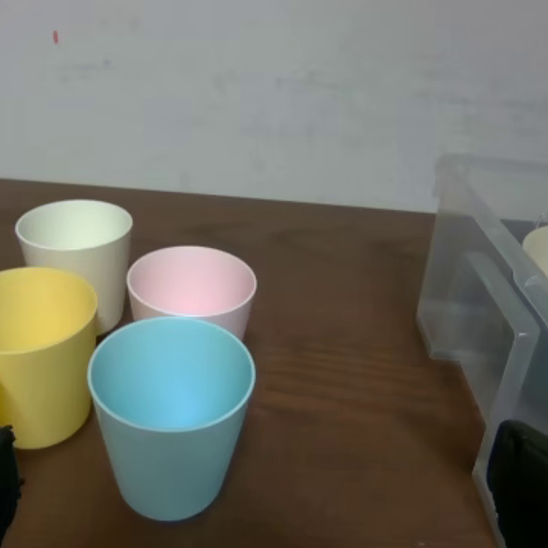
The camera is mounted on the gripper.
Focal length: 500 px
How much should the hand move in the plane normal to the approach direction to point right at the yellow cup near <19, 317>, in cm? Left 13.5 cm; down 8.1 cm.
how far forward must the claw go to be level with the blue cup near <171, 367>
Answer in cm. ~15.1 cm.
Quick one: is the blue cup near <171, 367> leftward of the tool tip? Yep.
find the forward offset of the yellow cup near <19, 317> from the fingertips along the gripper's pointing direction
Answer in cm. ~18.4 cm.
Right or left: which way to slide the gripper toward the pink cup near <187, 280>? Left.
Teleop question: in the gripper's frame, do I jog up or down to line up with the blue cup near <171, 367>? Down.
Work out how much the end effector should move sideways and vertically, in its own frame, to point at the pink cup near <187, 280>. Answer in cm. Left 3.8 cm; down 7.8 cm.
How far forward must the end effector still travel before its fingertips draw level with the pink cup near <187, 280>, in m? ~0.228 m.
